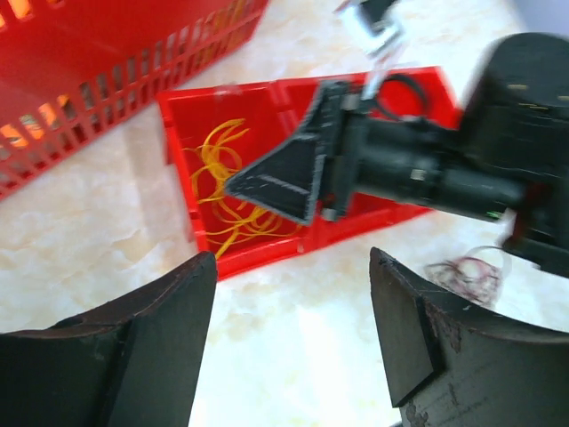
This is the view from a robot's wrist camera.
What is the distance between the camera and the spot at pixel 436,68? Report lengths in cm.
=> Roughly 45.2 centimeters from the viewpoint.
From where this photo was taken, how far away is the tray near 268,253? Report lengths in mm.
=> About 345 millimeters.
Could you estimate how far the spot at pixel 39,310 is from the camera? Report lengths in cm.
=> Somewhere near 30.5 centimeters.
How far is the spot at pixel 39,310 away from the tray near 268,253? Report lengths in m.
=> Straight line: 0.210 meters.
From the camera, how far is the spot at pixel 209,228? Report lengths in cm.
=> Roughly 36.9 centimeters.
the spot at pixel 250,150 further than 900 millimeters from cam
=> No
